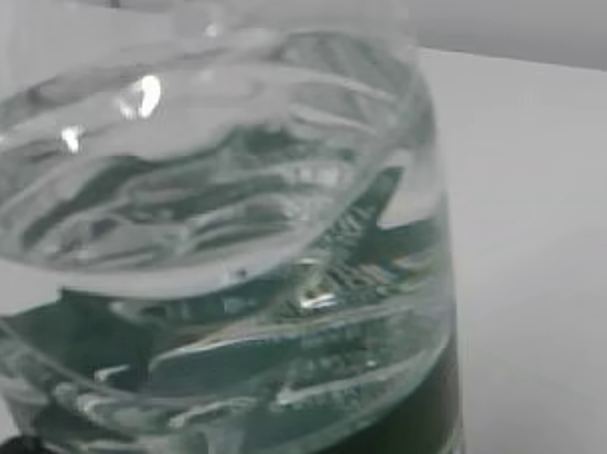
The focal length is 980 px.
Input: Find the depth of the spot at column 281, row 9.
Options: 86.2 centimetres | 154.8 centimetres | 48.0 centimetres
Output: 48.0 centimetres
Input: Out of the spot at column 59, row 41 and the spot at column 407, row 93, which one is the farther away?
Options: the spot at column 407, row 93 | the spot at column 59, row 41
Output: the spot at column 59, row 41
Input: So how far away from us is the spot at column 505, row 13 in this picture?
Options: 23.0 centimetres | 12.7 centimetres | 7.1 centimetres | 41.4 centimetres
Output: 41.4 centimetres
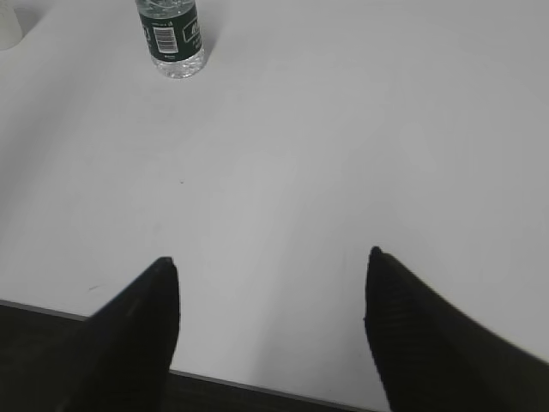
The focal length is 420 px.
Input: Find the depth of the spot at column 534, row 221.
Options: 21.6 centimetres | 38.5 centimetres
Output: 38.5 centimetres
Input: Out of the spot at column 343, row 236 and the spot at column 312, row 370, which one is the farther away?
Options: the spot at column 312, row 370 | the spot at column 343, row 236
Output: the spot at column 343, row 236
Input: So how far away from us is the spot at column 416, row 329 in this picture?
Options: 8.6 centimetres | 4.3 centimetres
Output: 8.6 centimetres
